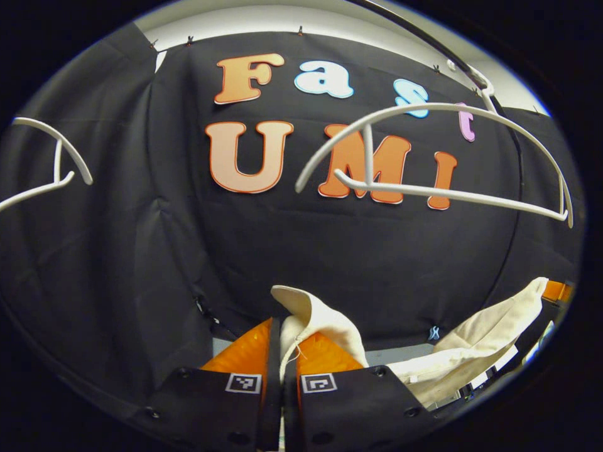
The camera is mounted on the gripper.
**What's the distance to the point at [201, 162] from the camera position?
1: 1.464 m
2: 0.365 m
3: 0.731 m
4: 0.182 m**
3

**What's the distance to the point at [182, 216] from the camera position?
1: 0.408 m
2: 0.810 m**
2

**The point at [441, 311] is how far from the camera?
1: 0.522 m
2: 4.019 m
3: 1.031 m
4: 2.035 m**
3

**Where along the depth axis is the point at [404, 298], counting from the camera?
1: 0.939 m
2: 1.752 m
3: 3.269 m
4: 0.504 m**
1

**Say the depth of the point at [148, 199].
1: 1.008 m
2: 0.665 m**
2

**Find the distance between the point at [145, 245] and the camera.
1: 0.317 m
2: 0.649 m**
2

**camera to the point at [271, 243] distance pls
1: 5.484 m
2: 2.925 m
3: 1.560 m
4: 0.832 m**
4

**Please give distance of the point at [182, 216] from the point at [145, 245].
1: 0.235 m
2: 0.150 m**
1

